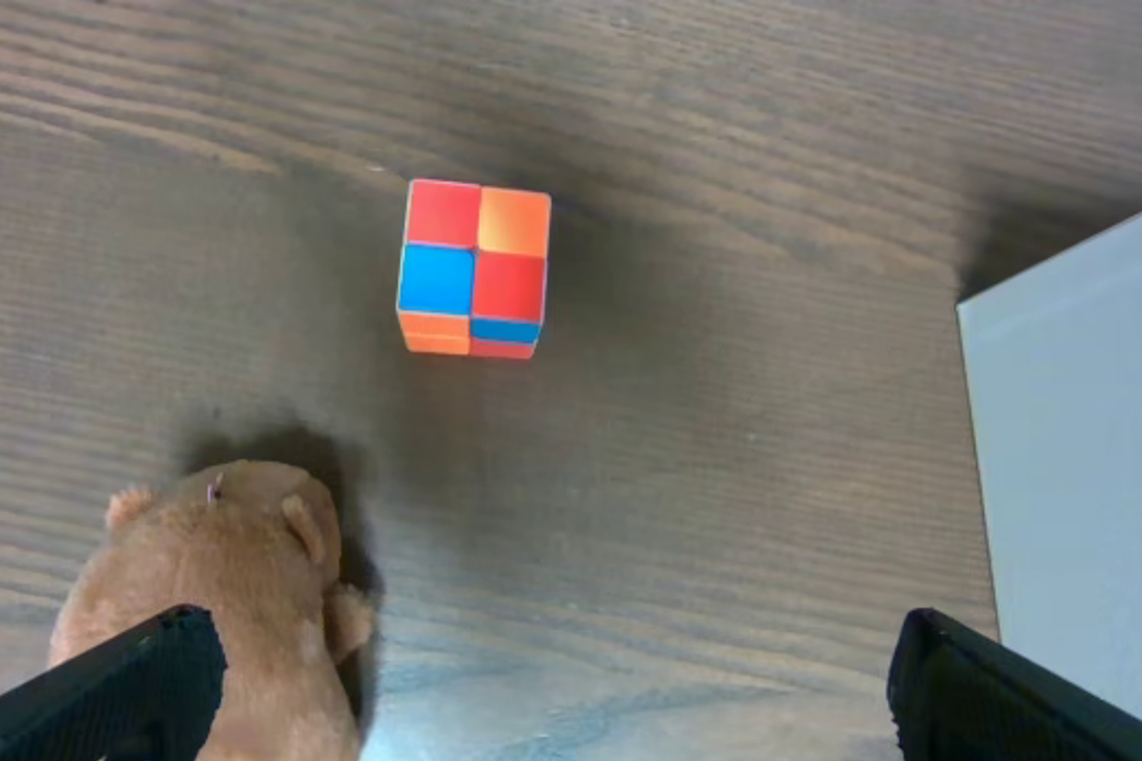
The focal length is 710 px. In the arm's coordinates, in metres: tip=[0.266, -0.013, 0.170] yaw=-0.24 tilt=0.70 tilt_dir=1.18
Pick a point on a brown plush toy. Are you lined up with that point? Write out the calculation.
Brown plush toy: at (222, 545)
Going straight down, the gripper lands at: (479, 594)
Error right in the picture ≈ -0.074 m
Error up in the picture ≈ 0.015 m
Picture right, in the arm's axes = (cos(yaw), sin(yaw)) = (cos(-0.24), sin(-0.24)) = (0.971, -0.238)
Picture up, in the arm's axes = (-sin(yaw), cos(yaw)) = (0.238, 0.971)
Move = error right × picture right + error up × picture up = -0.074 × (0.971, -0.238) + 0.015 × (0.238, 0.971) = (-0.068, 0.032) m
Target = tip + move = (0.266, -0.013) + (-0.068, 0.032) = (0.198, 0.019) m
Distance to move = √((-0.068)² + 0.032²) = 0.075 m
Lined up (within 0.02 m)? 0.075 ≥ 0.02, so no
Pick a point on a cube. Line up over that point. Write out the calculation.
Cube: at (469, 298)
Going straight down, the gripper lands at: (479, 594)
Error right in the picture ≈ -0.010 m
Error up in the picture ≈ 0.099 m
Picture right, in the arm's axes = (cos(yaw), sin(yaw)) = (cos(-0.24), sin(-0.24)) = (0.971, -0.238)
Picture up, in the arm's axes = (-sin(yaw), cos(yaw)) = (0.238, 0.971)
Move = error right × picture right + error up × picture up = -0.010 × (0.971, -0.238) + 0.099 × (0.238, 0.971) = (0.014, 0.099) m
Target = tip + move = (0.266, -0.013) + (0.014, 0.099) = (0.280, 0.086) m
Distance to move = √(0.014² + 0.099²) = 0.100 m
Lined up already (within 0.02 m)? 0.100 ≥ 0.02, so no
